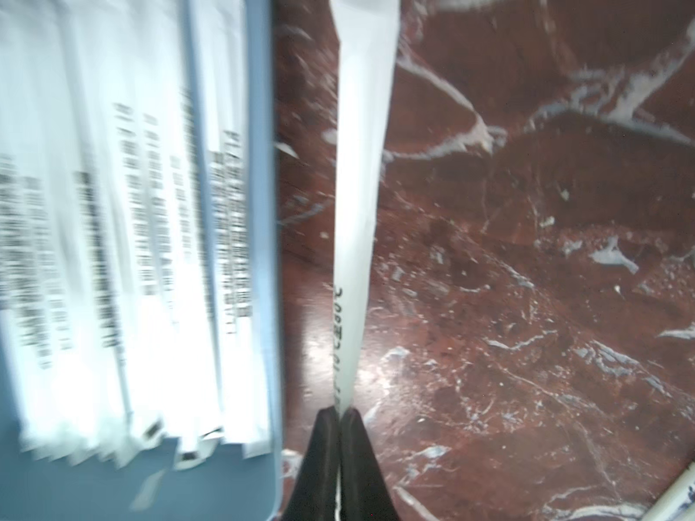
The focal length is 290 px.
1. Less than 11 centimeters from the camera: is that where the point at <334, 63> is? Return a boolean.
False
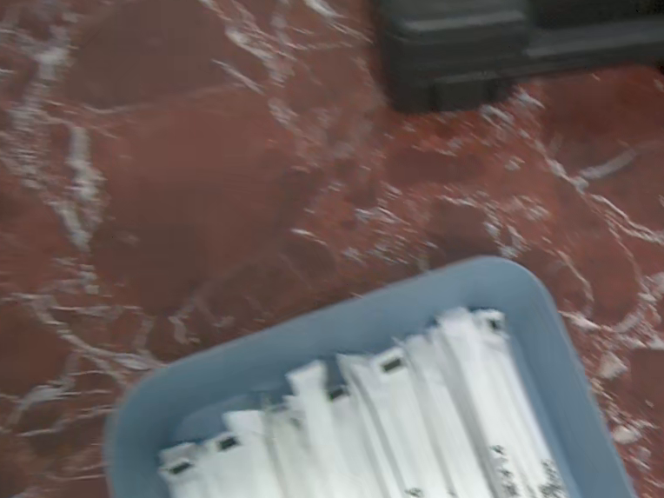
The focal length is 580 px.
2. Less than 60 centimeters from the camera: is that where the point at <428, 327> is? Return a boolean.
True
